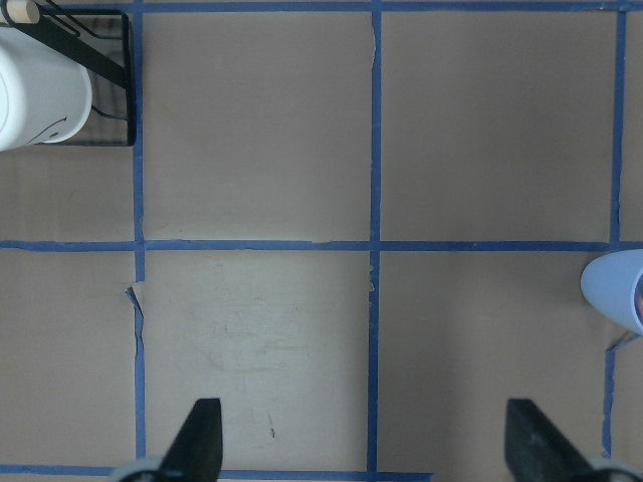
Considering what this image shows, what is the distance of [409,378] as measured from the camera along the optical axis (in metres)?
0.48

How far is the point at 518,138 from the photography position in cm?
46.6

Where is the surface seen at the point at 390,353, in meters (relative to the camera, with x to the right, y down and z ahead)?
(0.068, 0.114, 0.477)

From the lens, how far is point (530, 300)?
0.47 m

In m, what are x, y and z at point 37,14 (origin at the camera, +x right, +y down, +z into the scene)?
(-0.186, -0.149, 0.301)

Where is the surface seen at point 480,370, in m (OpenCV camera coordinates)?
(0.160, 0.130, 0.476)

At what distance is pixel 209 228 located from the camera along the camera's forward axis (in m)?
0.48

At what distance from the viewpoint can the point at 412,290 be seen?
474mm

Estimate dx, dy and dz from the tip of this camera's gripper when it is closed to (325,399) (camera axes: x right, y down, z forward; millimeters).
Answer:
(-12, 104, 320)

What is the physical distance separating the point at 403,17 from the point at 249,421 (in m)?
0.44

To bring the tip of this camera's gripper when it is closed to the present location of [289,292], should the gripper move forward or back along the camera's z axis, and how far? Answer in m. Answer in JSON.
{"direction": "forward", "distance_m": 0.317}

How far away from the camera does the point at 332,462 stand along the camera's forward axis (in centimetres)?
48.3

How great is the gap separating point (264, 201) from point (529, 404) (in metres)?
0.37

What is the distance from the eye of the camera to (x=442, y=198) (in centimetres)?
47.0

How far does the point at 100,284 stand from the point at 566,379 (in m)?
0.49

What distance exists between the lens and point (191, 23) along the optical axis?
0.47 meters

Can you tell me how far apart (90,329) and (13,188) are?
0.17m

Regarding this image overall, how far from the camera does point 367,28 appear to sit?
18.30 inches

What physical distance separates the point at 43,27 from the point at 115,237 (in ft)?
0.71

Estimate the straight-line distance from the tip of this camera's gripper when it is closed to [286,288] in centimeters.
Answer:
32.1

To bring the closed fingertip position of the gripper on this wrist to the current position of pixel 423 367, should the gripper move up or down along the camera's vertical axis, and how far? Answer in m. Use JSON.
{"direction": "down", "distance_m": 0.070}

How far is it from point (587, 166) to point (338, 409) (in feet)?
1.15
